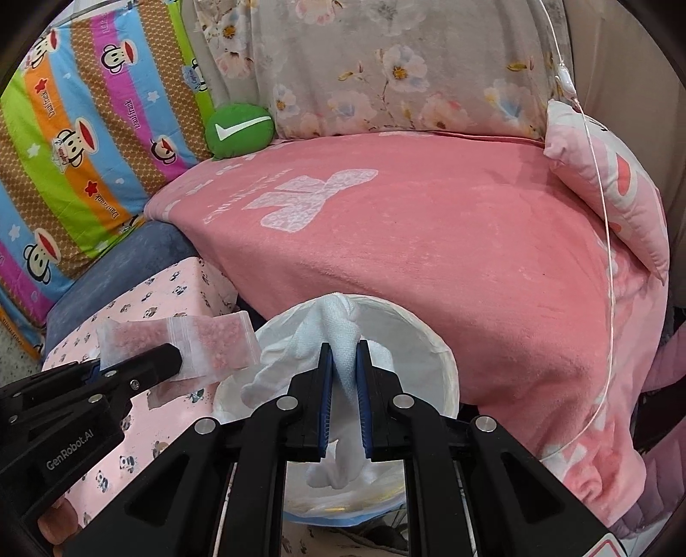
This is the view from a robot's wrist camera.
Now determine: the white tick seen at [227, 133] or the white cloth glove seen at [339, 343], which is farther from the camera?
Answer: white tick
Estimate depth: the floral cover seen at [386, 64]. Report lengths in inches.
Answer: 24.2
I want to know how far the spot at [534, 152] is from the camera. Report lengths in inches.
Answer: 20.1
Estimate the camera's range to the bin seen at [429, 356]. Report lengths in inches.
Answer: 10.5
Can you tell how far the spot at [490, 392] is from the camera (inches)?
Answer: 11.1
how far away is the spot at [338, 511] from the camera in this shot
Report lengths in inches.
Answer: 6.0
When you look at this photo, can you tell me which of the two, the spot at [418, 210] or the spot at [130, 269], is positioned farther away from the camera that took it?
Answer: spot at [130, 269]
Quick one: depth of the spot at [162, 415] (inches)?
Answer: 9.8
